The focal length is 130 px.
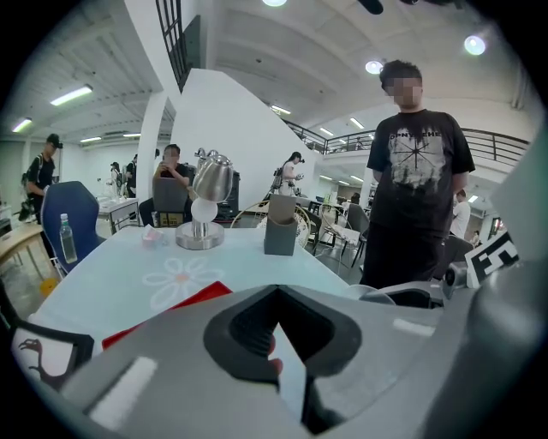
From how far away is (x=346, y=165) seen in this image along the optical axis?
4504 millimetres

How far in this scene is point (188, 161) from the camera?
7.572 ft

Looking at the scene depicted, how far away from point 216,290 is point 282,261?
0.179 metres

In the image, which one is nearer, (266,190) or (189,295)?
(189,295)

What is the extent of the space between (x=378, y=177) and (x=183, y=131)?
11.097 ft

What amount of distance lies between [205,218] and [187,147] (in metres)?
3.082

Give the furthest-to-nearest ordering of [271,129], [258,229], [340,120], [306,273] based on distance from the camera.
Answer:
1. [340,120]
2. [271,129]
3. [258,229]
4. [306,273]

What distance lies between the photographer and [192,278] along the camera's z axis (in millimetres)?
210

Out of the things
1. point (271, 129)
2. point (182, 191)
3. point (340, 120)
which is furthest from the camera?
point (340, 120)

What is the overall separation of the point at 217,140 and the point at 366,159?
4.563 m

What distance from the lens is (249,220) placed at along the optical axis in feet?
9.327

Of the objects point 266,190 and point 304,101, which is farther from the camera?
point 304,101

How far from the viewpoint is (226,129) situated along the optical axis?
8.049ft

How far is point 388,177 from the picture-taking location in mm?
463

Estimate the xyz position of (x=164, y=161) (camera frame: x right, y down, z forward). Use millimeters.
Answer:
(-1142, -614, 1026)

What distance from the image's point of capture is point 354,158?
402.9 cm

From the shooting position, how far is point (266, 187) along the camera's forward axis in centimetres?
326.0

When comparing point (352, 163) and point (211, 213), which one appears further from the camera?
point (352, 163)

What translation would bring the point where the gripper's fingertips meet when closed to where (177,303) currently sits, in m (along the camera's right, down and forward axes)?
(-0.160, 0.074, 0.042)

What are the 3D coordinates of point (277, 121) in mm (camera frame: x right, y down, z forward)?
(61, -2579, 2863)

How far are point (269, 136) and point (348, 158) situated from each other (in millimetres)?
3190

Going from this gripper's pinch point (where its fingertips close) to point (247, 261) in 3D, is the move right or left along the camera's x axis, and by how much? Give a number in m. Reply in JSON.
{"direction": "left", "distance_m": 0.074}

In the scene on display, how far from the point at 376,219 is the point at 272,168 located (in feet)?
10.006

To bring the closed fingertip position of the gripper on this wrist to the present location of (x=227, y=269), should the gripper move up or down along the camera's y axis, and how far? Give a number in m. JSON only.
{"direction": "down", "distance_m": 0.051}

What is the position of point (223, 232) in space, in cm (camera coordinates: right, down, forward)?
(-15.9, 3.6, 37.5)

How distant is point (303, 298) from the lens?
3.21 inches

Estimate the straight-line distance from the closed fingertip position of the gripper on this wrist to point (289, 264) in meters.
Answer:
0.216
